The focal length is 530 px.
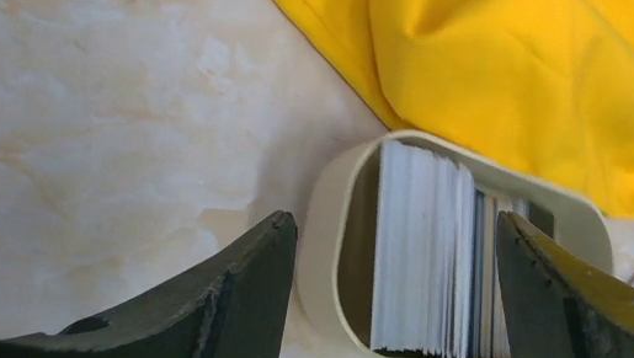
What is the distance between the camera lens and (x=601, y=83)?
0.996 feet

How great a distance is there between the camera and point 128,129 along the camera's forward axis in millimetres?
227

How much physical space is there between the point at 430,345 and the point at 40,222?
0.162 meters

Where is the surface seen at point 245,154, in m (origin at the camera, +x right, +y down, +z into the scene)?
(-0.031, -0.011, 0.248)

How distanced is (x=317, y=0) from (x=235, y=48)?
47 mm

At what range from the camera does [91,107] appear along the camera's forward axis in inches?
8.72

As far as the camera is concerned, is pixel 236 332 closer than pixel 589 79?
Yes

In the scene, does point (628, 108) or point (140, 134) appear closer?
point (140, 134)

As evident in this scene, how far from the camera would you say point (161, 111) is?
0.233 metres

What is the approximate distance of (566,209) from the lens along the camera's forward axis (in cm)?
29.7

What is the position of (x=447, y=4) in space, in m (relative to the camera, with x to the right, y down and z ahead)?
(0.065, -0.088, 0.257)

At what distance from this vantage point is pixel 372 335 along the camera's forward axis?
0.220 metres

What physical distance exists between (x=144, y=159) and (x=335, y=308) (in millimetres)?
98

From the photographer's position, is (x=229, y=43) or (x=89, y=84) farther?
(x=229, y=43)

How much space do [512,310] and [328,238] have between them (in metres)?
0.108

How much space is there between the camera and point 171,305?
0.288 ft

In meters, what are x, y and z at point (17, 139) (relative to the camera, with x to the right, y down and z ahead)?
(-0.108, -0.015, 0.210)

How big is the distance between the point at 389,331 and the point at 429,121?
106mm

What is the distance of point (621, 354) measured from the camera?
6.2 cm

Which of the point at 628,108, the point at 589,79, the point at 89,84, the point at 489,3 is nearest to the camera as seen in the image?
the point at 89,84

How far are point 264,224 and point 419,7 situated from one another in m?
0.158

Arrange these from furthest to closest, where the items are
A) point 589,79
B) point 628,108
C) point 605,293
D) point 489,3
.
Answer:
point 628,108 > point 589,79 > point 489,3 > point 605,293

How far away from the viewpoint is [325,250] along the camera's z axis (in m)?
0.220
